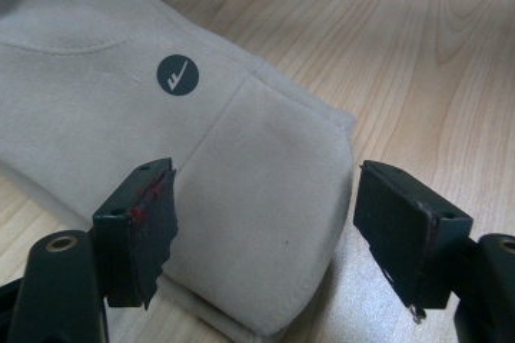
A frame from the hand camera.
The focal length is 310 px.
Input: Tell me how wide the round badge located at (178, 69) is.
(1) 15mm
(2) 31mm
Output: 1
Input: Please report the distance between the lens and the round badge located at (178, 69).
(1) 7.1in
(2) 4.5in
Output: 2
